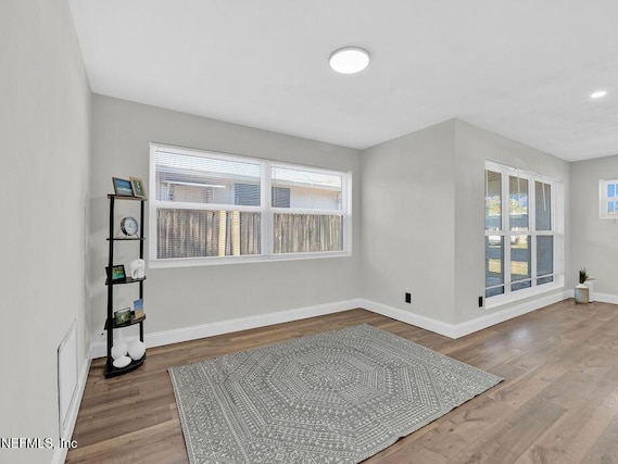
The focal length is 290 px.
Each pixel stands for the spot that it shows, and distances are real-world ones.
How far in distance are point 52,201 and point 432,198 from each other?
3499 millimetres

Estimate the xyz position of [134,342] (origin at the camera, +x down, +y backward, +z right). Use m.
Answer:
(1.00, -2.54, -1.58)

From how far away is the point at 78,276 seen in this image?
205cm

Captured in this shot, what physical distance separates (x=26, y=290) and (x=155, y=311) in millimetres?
2026

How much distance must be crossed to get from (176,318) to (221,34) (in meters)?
2.64

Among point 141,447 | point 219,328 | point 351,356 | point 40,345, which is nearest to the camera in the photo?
point 40,345

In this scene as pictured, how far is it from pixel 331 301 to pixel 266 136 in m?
2.49

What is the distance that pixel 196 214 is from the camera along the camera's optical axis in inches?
127

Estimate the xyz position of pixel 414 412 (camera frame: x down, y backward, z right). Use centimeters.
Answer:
(120, -192, 70)

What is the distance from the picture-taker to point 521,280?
430cm

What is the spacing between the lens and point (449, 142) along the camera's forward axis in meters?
3.31

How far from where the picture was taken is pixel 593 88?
102 inches

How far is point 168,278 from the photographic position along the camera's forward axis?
299 centimetres

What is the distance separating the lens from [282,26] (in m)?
1.81

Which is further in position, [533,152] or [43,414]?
[533,152]

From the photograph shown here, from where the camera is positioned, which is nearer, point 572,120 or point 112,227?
point 112,227

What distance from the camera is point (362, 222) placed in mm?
4571

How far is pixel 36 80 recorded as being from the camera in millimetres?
1153

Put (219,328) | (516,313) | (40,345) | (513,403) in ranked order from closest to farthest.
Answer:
(40,345), (513,403), (219,328), (516,313)

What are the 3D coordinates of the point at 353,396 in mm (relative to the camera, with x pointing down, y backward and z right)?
(1203, -2101, 324)

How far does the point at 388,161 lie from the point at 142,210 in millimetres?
3172

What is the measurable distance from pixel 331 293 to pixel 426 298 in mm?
1302

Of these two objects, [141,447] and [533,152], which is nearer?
[141,447]
